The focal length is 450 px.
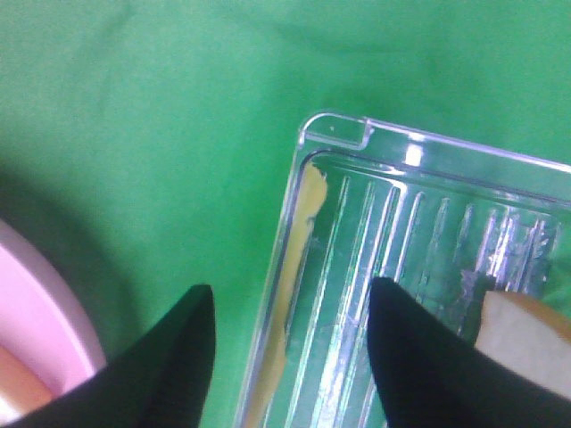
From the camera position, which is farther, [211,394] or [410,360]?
[211,394]

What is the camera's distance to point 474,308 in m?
0.20

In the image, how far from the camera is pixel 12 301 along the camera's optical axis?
0.583ft

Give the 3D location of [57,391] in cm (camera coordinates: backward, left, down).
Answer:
(-18.4, 9.3, 7.9)

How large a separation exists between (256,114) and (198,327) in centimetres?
10.5

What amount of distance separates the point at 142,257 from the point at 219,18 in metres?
0.10

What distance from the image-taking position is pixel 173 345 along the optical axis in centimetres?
8.5

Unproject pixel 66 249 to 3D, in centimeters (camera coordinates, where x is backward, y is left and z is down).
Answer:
(-18.3, 8.9, 2.1)

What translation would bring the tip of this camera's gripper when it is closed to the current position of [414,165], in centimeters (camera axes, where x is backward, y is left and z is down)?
(-3.1, -4.4, -4.2)

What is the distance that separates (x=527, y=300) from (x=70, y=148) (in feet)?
0.64

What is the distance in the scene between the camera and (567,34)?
0.19 m

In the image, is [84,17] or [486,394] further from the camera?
[84,17]

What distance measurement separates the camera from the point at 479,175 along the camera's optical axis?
0.15 meters

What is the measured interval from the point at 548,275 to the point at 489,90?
0.290ft

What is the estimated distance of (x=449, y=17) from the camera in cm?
18.6

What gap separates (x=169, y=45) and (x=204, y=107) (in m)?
0.03

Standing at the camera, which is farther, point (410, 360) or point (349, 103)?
point (349, 103)

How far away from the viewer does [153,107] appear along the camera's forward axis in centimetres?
17.9

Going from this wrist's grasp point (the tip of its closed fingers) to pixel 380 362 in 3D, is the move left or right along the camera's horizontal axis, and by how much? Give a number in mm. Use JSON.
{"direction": "right", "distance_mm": 23}

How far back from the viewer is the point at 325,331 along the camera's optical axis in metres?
0.20

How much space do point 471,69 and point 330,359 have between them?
0.461ft

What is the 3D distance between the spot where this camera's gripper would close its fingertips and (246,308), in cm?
7.8

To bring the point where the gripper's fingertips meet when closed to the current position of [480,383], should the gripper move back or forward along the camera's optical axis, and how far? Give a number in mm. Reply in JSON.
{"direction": "back", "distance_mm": 49}

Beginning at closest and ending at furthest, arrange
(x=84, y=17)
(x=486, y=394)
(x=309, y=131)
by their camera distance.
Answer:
(x=486, y=394) → (x=309, y=131) → (x=84, y=17)

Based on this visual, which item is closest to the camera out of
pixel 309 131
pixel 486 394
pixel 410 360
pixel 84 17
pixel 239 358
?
pixel 486 394

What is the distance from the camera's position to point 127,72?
177 mm

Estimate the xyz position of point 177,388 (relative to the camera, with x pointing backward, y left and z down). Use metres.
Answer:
(-0.084, 0.020, 0.035)
